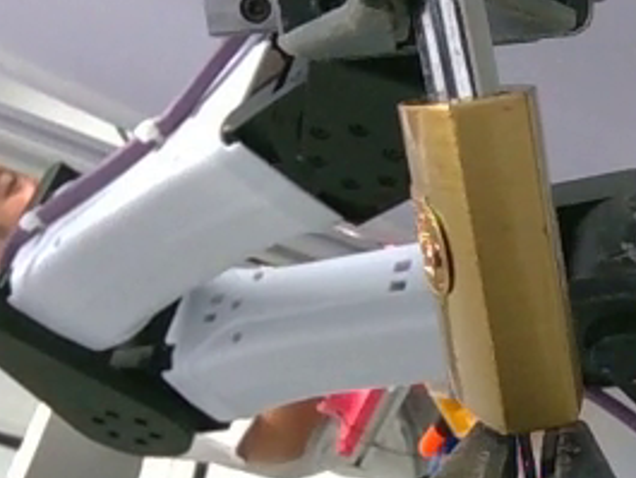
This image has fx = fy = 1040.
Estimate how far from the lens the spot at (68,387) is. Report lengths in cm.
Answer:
52
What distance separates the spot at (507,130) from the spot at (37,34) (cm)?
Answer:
74
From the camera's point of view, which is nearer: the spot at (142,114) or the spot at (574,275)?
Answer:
spot at (574,275)
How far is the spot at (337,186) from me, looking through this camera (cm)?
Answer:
36
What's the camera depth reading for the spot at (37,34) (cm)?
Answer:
81
